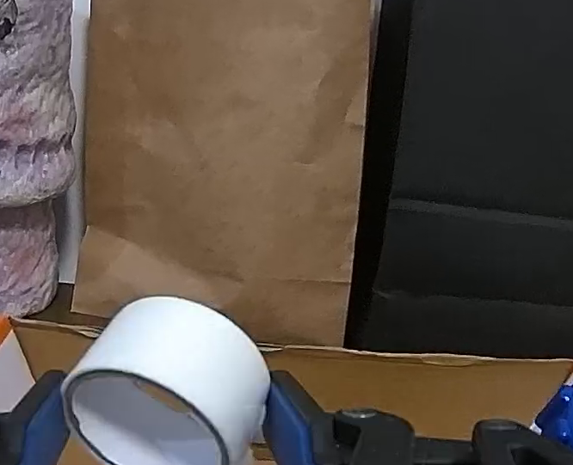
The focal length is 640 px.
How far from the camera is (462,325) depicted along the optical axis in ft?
1.472

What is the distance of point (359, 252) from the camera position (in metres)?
0.492

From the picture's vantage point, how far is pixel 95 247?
0.482 m

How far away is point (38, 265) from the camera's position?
456 mm

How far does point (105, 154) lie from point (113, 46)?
0.269ft

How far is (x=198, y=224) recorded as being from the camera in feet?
1.521

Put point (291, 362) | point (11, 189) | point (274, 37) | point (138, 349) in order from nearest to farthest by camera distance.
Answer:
1. point (138, 349)
2. point (291, 362)
3. point (11, 189)
4. point (274, 37)

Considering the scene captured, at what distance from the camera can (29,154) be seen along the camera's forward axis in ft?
1.332

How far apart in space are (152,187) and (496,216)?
0.248 m

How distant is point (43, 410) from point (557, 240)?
0.405 meters

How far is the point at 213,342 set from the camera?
0.452 ft

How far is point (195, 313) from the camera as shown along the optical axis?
0.142m

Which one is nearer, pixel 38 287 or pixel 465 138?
pixel 465 138

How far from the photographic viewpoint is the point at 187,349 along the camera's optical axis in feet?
0.438

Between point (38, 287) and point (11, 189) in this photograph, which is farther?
point (38, 287)

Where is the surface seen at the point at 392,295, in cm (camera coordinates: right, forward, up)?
(7.4, 44.0, -4.3)

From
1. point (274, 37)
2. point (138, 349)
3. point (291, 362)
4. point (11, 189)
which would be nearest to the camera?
point (138, 349)

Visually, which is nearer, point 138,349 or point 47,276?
point 138,349

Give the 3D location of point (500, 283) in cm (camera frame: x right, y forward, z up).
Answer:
(15.5, 44.3, -3.6)

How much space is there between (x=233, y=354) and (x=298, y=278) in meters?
0.330

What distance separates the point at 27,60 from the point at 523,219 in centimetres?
35.4

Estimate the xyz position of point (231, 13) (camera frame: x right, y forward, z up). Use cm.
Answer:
(-3.5, 43.4, 15.5)

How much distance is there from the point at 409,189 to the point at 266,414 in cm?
30.0
